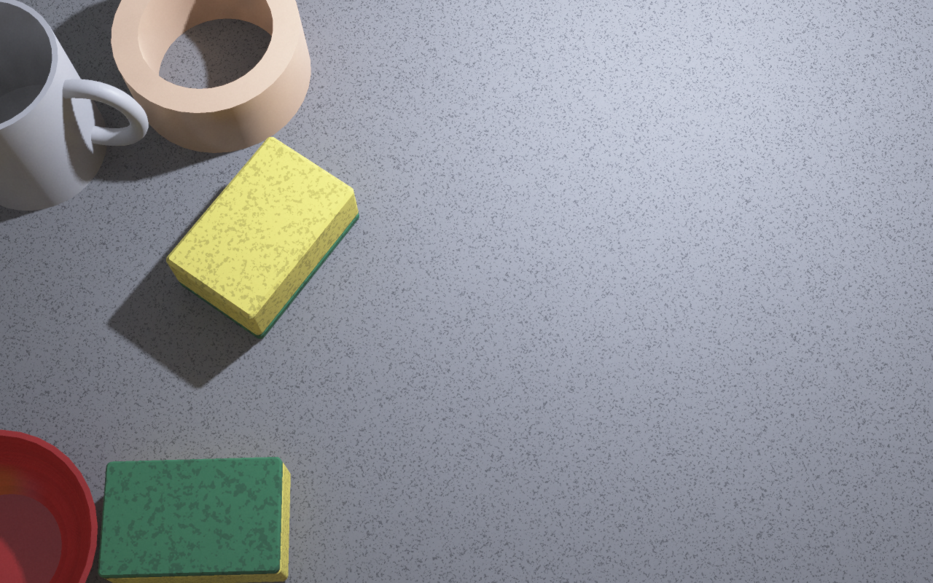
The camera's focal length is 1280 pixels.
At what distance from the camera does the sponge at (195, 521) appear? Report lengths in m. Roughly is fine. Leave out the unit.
0.63
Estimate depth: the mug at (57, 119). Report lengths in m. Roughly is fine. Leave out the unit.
0.68
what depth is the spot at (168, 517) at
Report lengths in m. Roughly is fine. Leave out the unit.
0.63
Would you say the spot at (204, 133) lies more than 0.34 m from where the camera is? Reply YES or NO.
YES
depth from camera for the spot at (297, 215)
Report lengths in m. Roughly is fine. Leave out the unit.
0.69
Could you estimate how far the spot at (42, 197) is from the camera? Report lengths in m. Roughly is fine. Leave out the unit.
0.72
